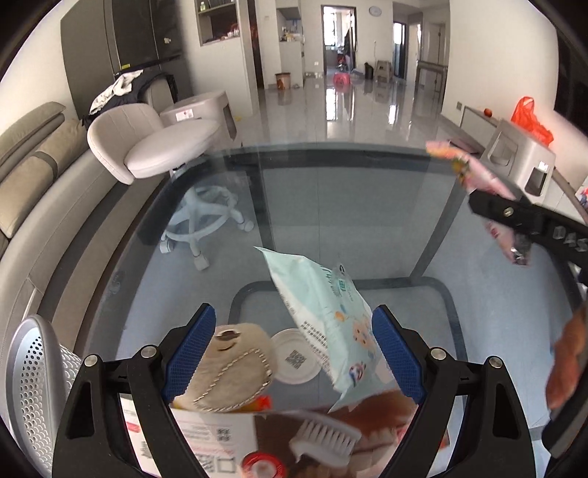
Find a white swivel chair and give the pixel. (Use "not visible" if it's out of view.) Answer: 154,147
